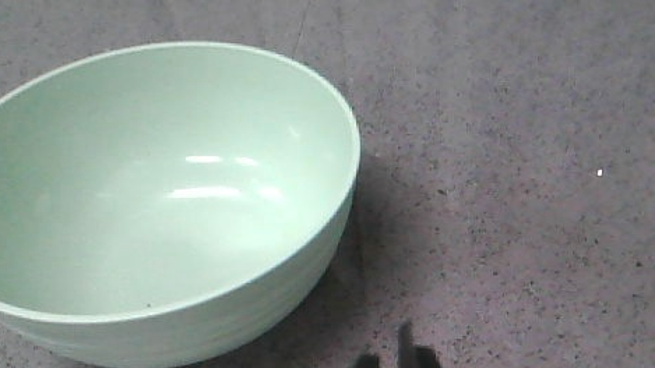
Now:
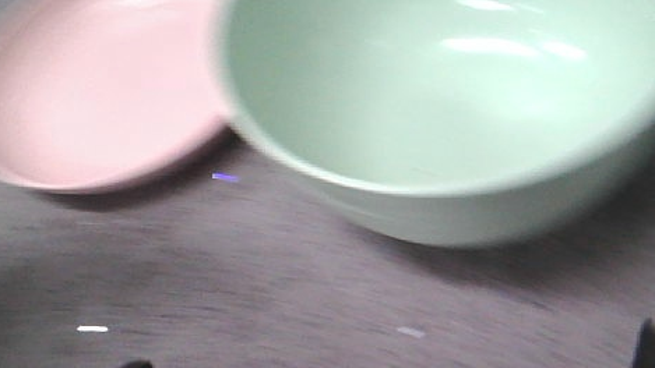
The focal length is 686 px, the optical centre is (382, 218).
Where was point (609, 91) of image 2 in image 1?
[298, 220]
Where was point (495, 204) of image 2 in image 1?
[181, 314]
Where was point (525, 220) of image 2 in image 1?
[217, 329]
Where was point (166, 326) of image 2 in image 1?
out of view
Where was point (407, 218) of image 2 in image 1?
[103, 338]
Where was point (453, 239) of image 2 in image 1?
[155, 355]
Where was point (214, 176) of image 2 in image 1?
out of view
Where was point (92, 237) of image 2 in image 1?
out of view
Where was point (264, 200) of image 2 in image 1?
out of view
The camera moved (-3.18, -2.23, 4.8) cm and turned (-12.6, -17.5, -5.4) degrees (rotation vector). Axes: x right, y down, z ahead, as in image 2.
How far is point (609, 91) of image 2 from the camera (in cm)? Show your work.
Same point in image 1: (298, 220)
Lens distortion: small
With the camera's turn undone = (298, 220) rotated by (12.6, 17.5, 5.4) degrees = (518, 67)
Shift in x = 518 - 609 = -91 px
Pixels from centre = 518 - 382 = 136 px
Depth = (focal length × move right - pixels from centre × move ahead) / shift = (686 × (-3.18) - 136 × 4.8) / (-91) = (-2181.48 - 652.8) / (-91) = -2834.28 / (-91) = 31.1 cm
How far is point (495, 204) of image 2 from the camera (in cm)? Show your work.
Same point in image 1: (181, 314)
Lens distortion: small
With the camera's turn undone = (181, 314) rotated by (12.6, 17.5, 5.4) degrees = (396, 152)
Shift in x = 396 - 495 = -99 px
Pixels from centre = 396 - 382 = 14 px
Depth = (focal length × move right - pixels from centre × move ahead) / shift = (686 × (-3.18) - 14 × 4.8) / (-99) = (-2181.48 - 67.2) / (-99) = -2248.68 / (-99) = 22.7 cm
